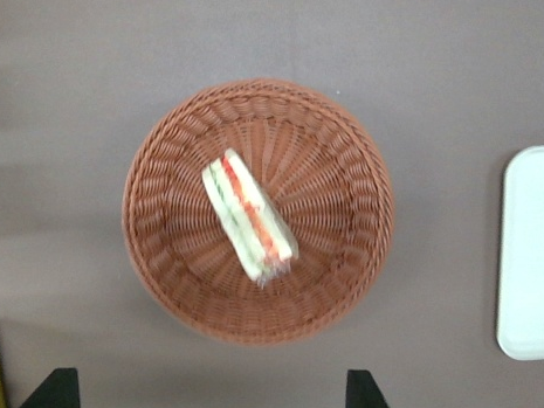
The camera is separated from the sandwich at (247,216) by 447 millimetres.
The basket at (352,166) has a depth from the camera of 511 millimetres.
The distance from the camera to the point at (146,296) comes out to 560 millimetres.
The point at (482,367) has a depth from the camera of 588 millimetres.
Along the camera's viewing axis, the point at (422,89) is 529 millimetres out.
